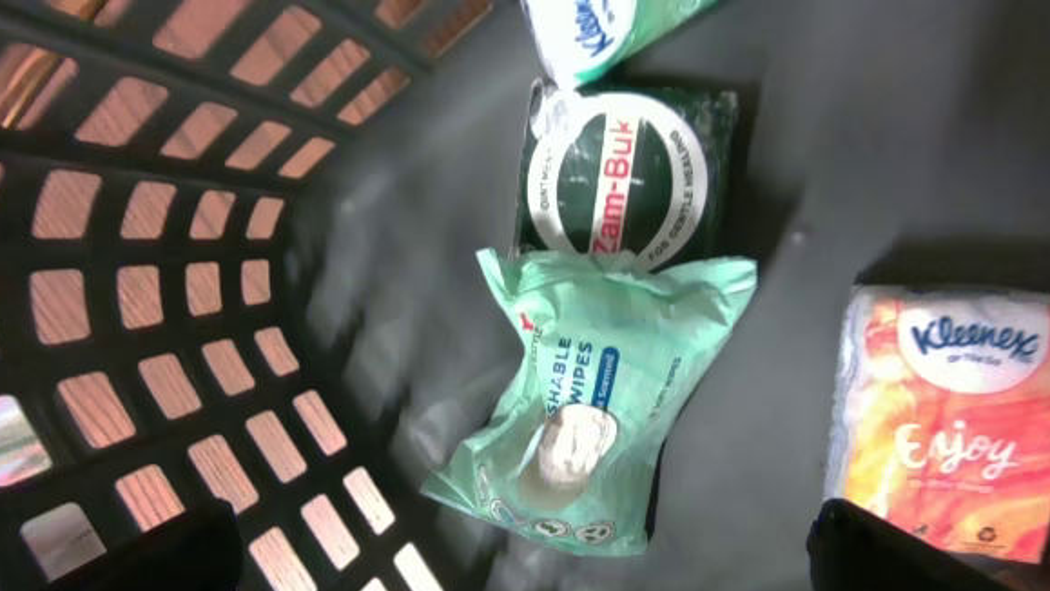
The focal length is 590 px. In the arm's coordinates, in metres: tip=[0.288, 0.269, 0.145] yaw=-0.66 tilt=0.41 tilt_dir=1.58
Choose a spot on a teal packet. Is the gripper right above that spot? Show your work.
Teal packet: at (621, 329)
Where the gripper would land: (583, 415)
Offset right in the image ≈ 0.009 m
Offset up in the image ≈ 0.024 m
Image right, in the arm's axes = (cos(yaw), sin(yaw)) = (cos(-0.66), sin(-0.66)) = (0.790, -0.613)
Image up, in the arm's axes = (-sin(yaw), cos(yaw)) = (0.613, 0.790)
Move = offset right × image right + offset up × image up = 0.009 × (0.790, -0.613) + 0.024 × (0.613, 0.790) = (0.022, 0.013) m
Target = tip + move = (0.288, 0.269) + (0.022, 0.013) = (0.310, 0.282) m
Distance to move = √(0.022² + 0.013²) = 0.026 m
Lined up (within 0.02 m)? 0.026 ≥ 0.02, so no
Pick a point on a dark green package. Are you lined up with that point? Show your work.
Dark green package: at (626, 145)
Where the gripper would land: (583, 415)
Offset right in the image ≈ 0.007 m
Offset up in the image ≈ 0.076 m
Image right, in the arm's axes = (cos(yaw), sin(yaw)) = (cos(-0.66), sin(-0.66)) = (0.790, -0.613)
Image up, in the arm's axes = (-sin(yaw), cos(yaw)) = (0.613, 0.790)
Move = offset right × image right + offset up × image up = 0.007 × (0.790, -0.613) + 0.076 × (0.613, 0.790) = (0.052, 0.056) m
Target = tip + move = (0.288, 0.269) + (0.052, 0.056) = (0.340, 0.325) m
Distance to move = √(0.052² + 0.056²) = 0.076 m
Lined up (within 0.02 m)? 0.076 ≥ 0.02, so no
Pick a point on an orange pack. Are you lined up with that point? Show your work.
Orange pack: at (960, 359)
Where the gripper would land: (583, 415)
Offset right in the image ≈ 0.098 m
Offset up in the image ≈ 0.017 m
Image right, in the arm's axes = (cos(yaw), sin(yaw)) = (cos(-0.66), sin(-0.66)) = (0.790, -0.613)
Image up, in the arm's axes = (-sin(yaw), cos(yaw)) = (0.613, 0.790)
Move = offset right × image right + offset up × image up = 0.098 × (0.790, -0.613) + 0.017 × (0.613, 0.790) = (0.088, -0.047) m
Target = tip + move = (0.288, 0.269) + (0.088, -0.047) = (0.376, 0.222) m
Distance to move = √(0.088² + (-0.047)²) = 0.100 m
Lined up (within 0.02 m)? 0.100 ≥ 0.02, so no
